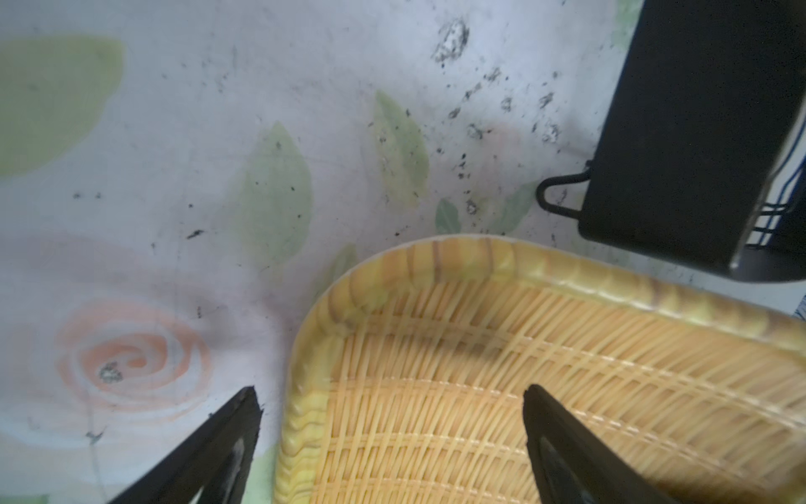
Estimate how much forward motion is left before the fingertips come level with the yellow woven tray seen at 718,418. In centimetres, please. 1.5
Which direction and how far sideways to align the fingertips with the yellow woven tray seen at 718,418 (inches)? right 5.6
